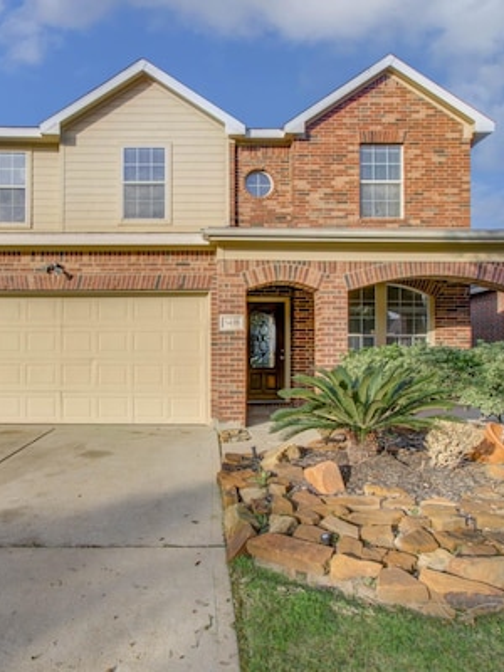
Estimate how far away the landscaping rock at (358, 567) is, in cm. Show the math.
Endpoints: (328, 564), (381, 571)
Physical span ~ 29.3 cm
Apparent span = sqrt((381 - 328)**2 + (571 - 564)**2) = 53 px
Focal length ~ 480 px
Depth = focal length * physical span / apparent span = 480 * 29.3 / 53 = 265.4 cm
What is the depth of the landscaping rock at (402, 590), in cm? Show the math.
Endpoints: (375, 584), (429, 594)
Physical span ~ 28.6 cm
Apparent span = sqrt((429 - 375)**2 + (594 - 584)**2) = 55 px
Depth = focal length * physical span / apparent span = 480 * 28.6 / 55 = 249.6 cm
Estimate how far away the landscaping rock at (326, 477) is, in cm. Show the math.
Endpoints: (303, 477), (343, 477)
Physical span ~ 31.4 cm
Apparent span = 343 - 303 = 40 px
Depth = focal length * physical span / apparent span = 480 * 31.4 / 40 = 376.8 cm
